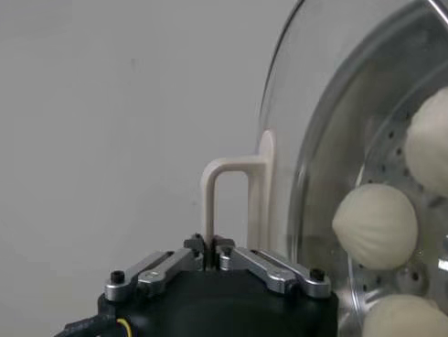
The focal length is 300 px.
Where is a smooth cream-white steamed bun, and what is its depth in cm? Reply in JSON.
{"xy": [375, 219], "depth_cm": 25.7}
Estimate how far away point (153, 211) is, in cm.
53.9
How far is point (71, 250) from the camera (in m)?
0.550
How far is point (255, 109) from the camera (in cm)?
51.7
